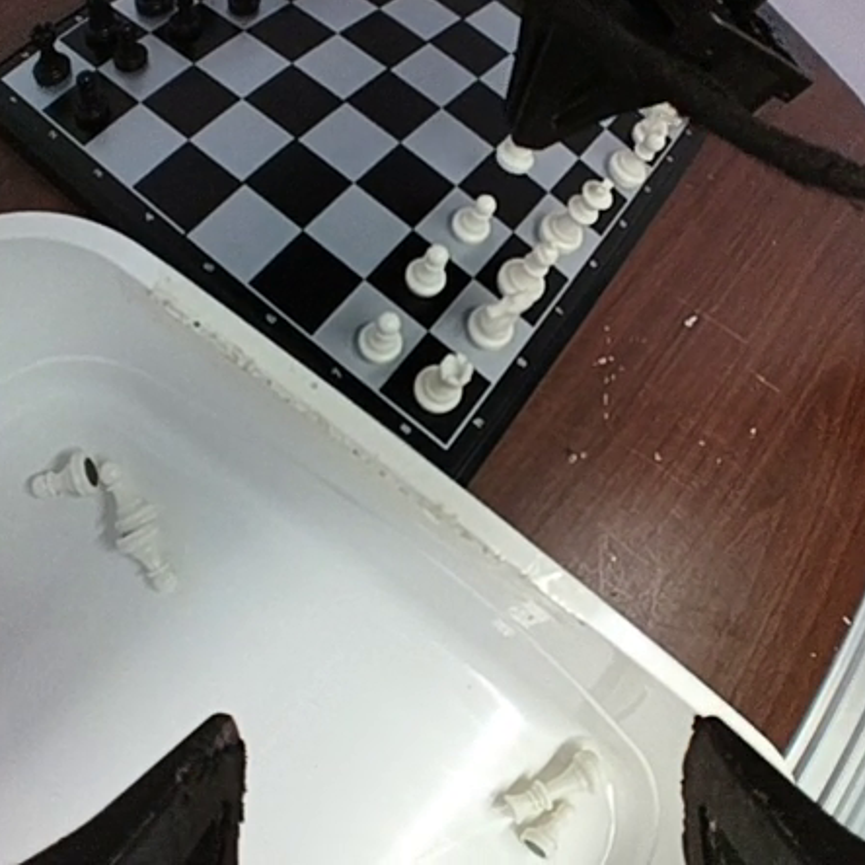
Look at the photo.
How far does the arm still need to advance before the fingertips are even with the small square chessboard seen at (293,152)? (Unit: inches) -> ~8.2in.
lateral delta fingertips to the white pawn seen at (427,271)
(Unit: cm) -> 1.6cm to the left.
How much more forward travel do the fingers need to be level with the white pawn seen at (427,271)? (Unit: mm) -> ~183mm.
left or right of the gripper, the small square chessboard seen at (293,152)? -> Left.
